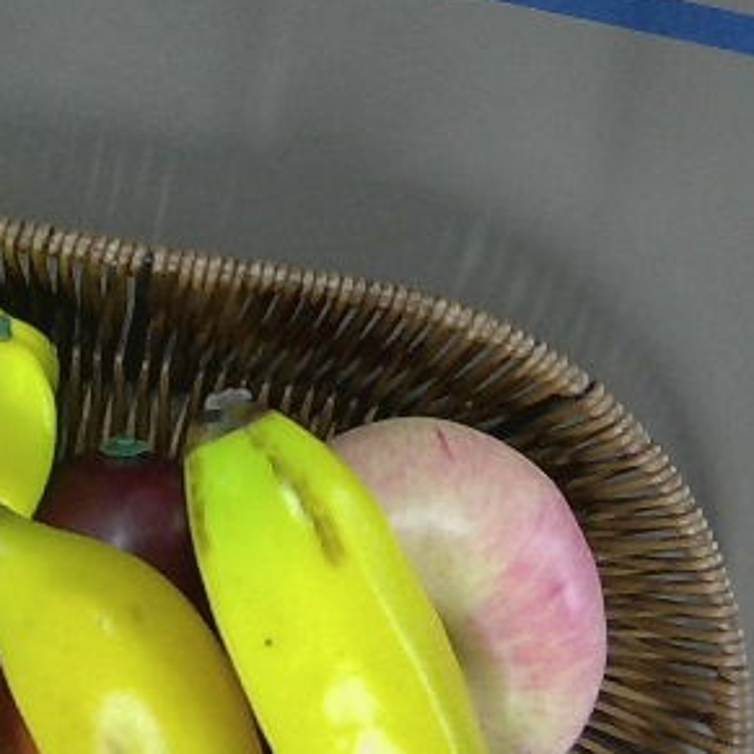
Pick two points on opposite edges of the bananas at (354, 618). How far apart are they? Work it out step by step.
Real size ≈ 3.8 cm
Edge pixels: (236, 670), (424, 588)
Apparent size = √((424 − 236)² + (670 − 588)²) = 205 px
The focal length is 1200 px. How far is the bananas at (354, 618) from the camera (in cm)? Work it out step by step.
Distance from the camera = focal length × real size / apparent size = 1200 × 3.8 / 205 = 22.2 cm
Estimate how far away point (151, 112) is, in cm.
31.1
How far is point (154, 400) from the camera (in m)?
0.314
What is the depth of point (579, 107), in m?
0.314
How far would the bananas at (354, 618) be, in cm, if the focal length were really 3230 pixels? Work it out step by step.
Distance from the camera = focal length × real size / apparent size = 3230 × 3.8 / 205 = 59.9 cm
